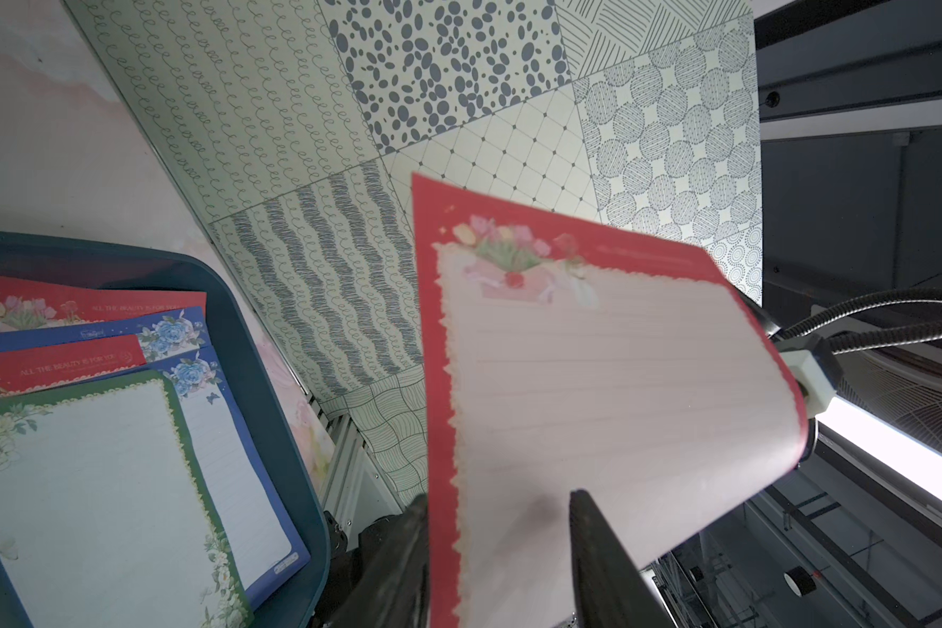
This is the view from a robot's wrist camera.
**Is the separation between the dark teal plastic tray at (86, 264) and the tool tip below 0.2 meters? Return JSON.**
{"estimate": false}

